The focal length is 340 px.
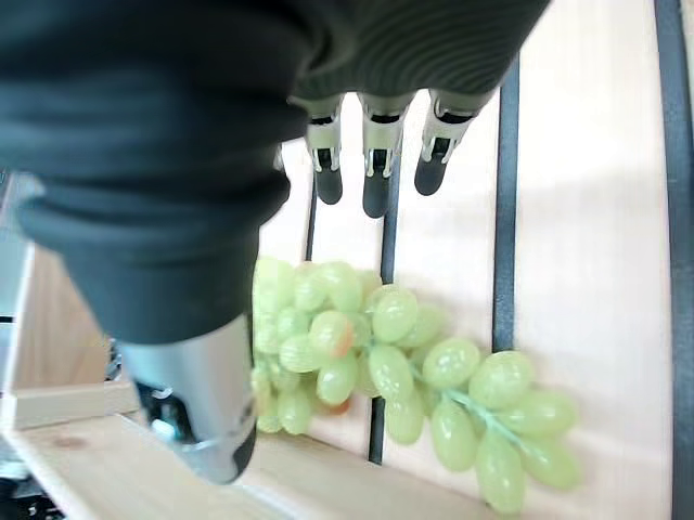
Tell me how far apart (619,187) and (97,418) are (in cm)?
34.6

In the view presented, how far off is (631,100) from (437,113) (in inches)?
4.96

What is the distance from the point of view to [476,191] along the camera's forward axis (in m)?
0.198

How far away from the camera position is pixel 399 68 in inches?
2.72

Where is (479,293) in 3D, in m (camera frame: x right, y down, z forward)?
(0.081, 0.009, 0.188)

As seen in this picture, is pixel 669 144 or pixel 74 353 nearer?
pixel 669 144

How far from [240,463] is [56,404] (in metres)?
0.232

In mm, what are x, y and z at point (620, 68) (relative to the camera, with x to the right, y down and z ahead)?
(142, -102, 167)

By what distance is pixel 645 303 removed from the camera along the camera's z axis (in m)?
0.149

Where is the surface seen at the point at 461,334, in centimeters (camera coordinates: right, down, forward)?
(7.2, 3.2, 19.0)

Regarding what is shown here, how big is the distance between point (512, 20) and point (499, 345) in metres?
0.154

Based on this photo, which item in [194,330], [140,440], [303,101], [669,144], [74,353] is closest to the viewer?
[194,330]

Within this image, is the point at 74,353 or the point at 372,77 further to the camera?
the point at 74,353

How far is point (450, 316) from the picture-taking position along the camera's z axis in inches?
7.68

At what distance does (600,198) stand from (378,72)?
0.498 ft

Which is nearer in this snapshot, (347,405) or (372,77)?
(372,77)

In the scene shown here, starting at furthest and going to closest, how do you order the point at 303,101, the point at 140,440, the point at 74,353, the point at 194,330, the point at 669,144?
the point at 74,353
the point at 140,440
the point at 669,144
the point at 303,101
the point at 194,330

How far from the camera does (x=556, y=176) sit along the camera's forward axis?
176mm

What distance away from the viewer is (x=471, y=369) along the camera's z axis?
0.161 meters

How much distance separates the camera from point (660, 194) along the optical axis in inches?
5.93

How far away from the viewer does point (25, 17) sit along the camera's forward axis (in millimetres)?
33

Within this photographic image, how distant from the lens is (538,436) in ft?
0.493

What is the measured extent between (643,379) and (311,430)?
0.599 ft
